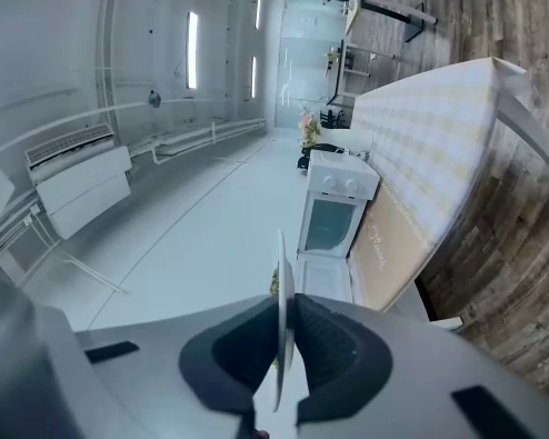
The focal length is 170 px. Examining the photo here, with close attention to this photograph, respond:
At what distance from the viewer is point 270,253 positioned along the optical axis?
3.962 feet

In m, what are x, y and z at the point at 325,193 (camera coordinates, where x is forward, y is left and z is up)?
(0.594, -0.186, 0.094)

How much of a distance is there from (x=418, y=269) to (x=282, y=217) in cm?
131.9

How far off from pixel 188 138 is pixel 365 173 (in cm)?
262.3

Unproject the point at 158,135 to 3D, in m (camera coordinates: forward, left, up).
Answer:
(2.079, 1.736, 1.223)

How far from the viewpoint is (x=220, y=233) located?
4.441 feet

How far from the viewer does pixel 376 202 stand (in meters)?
0.534

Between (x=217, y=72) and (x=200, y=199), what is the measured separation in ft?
12.955

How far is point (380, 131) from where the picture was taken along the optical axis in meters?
0.515

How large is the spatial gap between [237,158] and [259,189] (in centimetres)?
142.7

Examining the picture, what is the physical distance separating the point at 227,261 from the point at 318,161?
89.8 centimetres

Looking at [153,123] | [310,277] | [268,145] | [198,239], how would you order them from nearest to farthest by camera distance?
1. [310,277]
2. [198,239]
3. [153,123]
4. [268,145]

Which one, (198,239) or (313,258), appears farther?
(198,239)

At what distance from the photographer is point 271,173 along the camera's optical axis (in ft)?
8.183

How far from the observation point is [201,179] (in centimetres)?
223.9

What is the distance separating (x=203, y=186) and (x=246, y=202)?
0.723 metres

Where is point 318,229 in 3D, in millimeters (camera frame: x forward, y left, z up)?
(721, -193, -45)

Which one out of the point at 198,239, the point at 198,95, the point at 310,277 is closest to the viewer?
the point at 310,277

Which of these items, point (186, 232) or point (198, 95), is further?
point (198, 95)

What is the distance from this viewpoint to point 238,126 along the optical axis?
3.698m

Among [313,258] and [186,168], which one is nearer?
[313,258]

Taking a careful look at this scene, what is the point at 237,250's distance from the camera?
1.215 meters

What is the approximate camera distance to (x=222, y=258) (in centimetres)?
115.1
